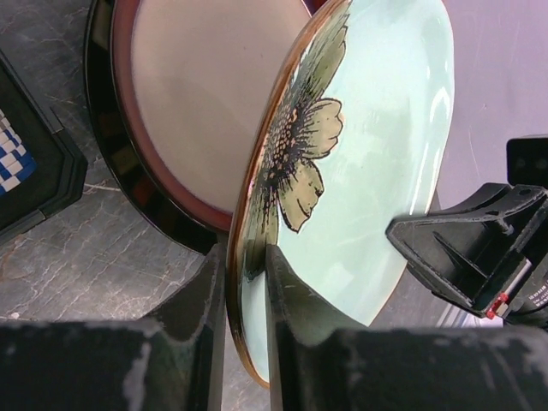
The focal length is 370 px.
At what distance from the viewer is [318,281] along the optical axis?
197mm

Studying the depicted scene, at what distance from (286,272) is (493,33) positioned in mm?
447

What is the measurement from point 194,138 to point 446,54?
151mm

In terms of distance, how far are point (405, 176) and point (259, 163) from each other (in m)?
0.159

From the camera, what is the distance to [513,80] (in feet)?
1.425

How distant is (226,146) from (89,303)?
12.5 centimetres

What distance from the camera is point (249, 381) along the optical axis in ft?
0.980

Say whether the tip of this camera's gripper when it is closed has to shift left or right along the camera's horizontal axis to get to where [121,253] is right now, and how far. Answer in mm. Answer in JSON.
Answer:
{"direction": "left", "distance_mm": 84}

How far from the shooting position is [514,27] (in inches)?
16.05

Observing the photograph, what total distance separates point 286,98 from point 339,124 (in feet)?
0.199

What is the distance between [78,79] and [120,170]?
58 millimetres

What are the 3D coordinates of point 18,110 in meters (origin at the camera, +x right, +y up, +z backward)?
(-0.096, 0.036, -0.134)

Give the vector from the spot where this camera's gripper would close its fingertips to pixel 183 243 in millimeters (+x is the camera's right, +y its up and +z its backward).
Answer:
(-45, -4, -69)

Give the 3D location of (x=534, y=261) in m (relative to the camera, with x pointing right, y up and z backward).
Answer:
(0.177, -0.038, -0.259)

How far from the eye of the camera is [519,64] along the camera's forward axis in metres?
0.423

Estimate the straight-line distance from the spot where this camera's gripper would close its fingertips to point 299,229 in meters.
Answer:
0.029

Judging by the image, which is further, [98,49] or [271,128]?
[98,49]

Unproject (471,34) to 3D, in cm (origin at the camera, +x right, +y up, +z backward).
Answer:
(22.6, 19.6, -43.4)

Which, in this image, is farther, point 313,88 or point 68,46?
point 68,46

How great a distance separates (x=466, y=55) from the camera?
447mm

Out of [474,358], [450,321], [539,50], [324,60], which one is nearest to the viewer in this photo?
[474,358]

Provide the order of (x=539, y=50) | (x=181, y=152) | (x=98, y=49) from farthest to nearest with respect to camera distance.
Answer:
(x=539, y=50), (x=181, y=152), (x=98, y=49)

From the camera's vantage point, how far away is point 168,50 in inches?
8.05

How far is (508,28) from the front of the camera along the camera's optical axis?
41.2 centimetres

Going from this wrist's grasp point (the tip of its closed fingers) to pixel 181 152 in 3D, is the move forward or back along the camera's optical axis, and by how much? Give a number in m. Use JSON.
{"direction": "forward", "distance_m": 0.066}

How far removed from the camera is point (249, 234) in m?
0.119

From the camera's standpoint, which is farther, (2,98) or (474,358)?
(2,98)
